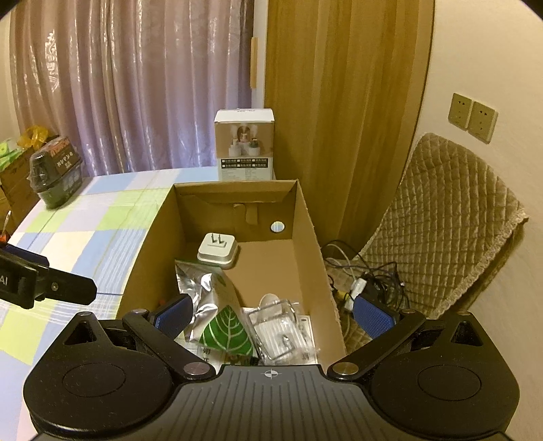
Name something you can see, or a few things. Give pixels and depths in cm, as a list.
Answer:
- cardboard box (234, 200): 42.6 cm
- plug adapter (219, 249): 42.9 cm

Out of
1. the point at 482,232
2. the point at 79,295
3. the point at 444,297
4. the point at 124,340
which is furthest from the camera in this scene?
the point at 444,297

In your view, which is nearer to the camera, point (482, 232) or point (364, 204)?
point (482, 232)

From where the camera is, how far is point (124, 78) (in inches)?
44.56

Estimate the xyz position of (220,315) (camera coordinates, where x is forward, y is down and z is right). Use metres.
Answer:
(0.271, 0.090, -0.056)

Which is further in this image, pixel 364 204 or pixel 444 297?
pixel 364 204

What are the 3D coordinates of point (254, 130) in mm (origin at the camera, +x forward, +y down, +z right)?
(526, -230, -36)

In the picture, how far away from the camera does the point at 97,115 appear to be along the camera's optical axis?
119.6 cm

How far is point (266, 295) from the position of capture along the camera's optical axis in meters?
0.36

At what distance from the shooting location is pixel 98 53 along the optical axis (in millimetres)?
949

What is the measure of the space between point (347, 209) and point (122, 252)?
0.75m

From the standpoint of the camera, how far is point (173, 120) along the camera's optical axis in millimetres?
1411

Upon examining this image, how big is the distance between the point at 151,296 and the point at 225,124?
389mm

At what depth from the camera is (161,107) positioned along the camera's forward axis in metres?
1.34

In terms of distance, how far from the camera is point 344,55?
1.794 ft

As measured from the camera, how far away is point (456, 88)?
472mm

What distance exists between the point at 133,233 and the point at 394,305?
2.478ft

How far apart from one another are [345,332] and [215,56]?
148.8cm
